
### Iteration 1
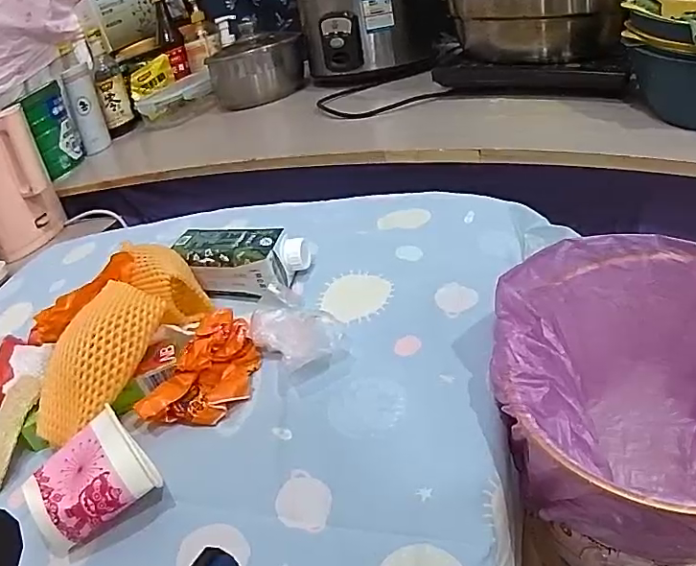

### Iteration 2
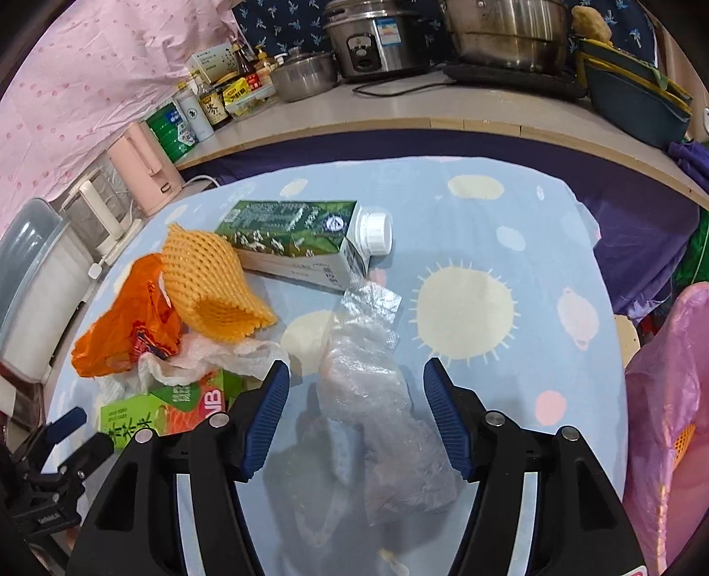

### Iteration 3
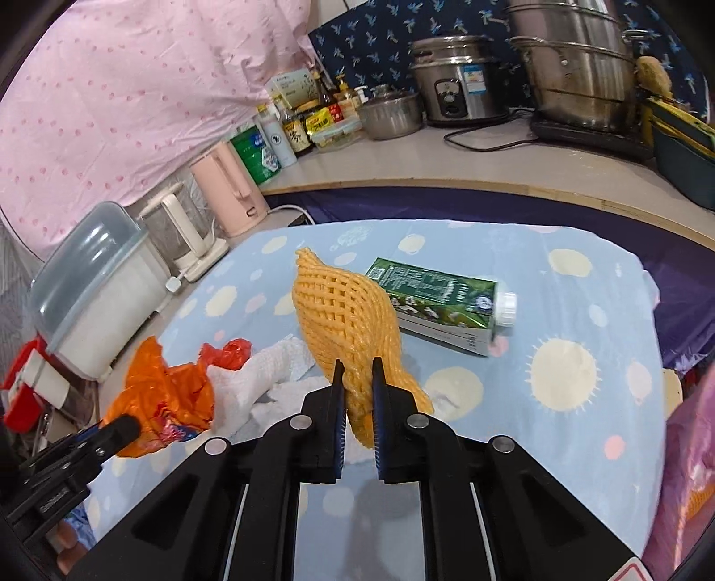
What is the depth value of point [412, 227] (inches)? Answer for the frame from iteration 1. 22.2 inches
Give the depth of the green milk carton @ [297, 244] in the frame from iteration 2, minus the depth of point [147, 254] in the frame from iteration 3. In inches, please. -12.8 inches
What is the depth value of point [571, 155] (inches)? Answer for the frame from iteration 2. 8.9 inches
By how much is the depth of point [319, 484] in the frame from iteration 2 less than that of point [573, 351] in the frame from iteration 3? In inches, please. 2.2 inches
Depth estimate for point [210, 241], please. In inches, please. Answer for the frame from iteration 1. 21.0 inches
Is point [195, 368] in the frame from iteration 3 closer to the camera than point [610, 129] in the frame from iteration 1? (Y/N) Y
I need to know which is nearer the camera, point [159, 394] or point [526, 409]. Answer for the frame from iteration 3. point [159, 394]
